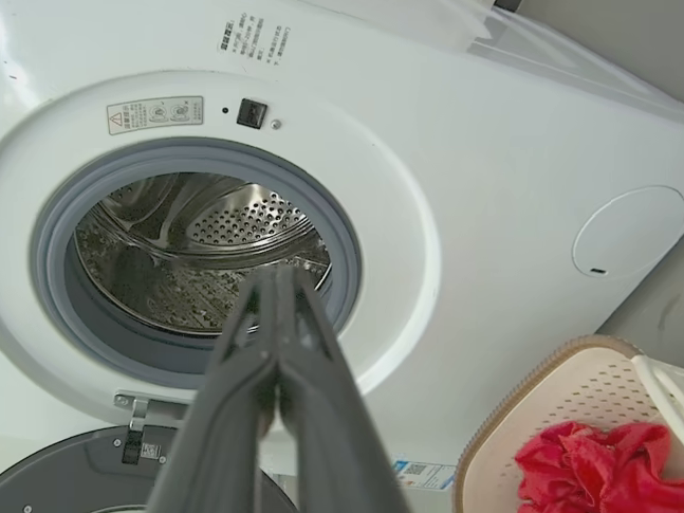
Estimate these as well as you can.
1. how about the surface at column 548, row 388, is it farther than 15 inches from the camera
Yes.
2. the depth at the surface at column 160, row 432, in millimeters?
The depth is 621 millimeters.
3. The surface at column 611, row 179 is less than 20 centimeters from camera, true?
No.
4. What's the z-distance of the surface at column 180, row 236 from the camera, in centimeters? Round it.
That's 94 centimeters.
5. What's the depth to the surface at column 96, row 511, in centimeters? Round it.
Roughly 54 centimeters from the viewpoint.
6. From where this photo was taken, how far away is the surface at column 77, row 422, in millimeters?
Approximately 623 millimeters.
